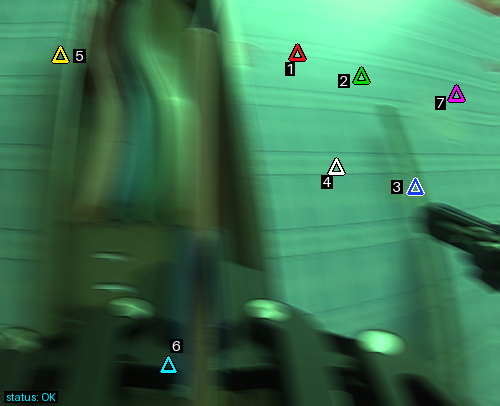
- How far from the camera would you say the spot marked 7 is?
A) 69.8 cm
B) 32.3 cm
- B
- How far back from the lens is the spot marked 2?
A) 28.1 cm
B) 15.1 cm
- A
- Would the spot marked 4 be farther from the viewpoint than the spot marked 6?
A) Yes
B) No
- A
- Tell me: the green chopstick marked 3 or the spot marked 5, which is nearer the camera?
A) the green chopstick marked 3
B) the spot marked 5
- B
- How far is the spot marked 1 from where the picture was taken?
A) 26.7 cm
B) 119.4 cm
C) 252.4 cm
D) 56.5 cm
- A
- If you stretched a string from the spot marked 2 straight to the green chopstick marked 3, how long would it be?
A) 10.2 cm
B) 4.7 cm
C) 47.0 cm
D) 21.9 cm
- A
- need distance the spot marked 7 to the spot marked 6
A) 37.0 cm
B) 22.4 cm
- A
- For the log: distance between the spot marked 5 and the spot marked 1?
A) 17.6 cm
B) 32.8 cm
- A
